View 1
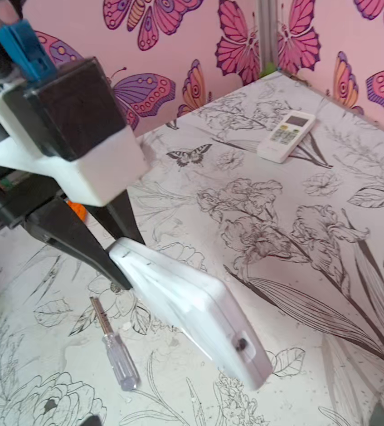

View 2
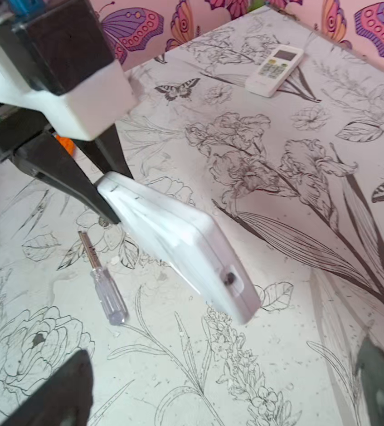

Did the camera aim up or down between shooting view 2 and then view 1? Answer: up
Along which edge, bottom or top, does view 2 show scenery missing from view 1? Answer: bottom
